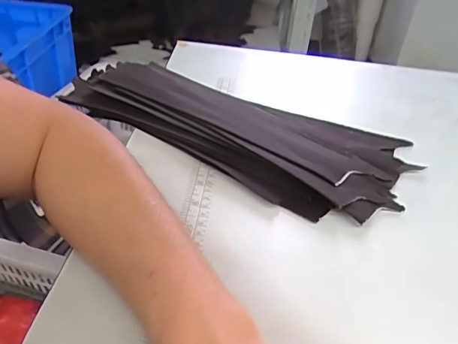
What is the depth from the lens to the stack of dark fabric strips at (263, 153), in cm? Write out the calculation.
Edges: (58, 97), (395, 201)
Real size across the line of sight ~ 34.4 cm
Size in the image = sqrt((395 - 58)**2 + (201 - 97)**2) = 353 px
Focal length ~ 440 px
Distance = focal length * real size / size in the image = 440 * 34.4 / 353 = 42.9 cm
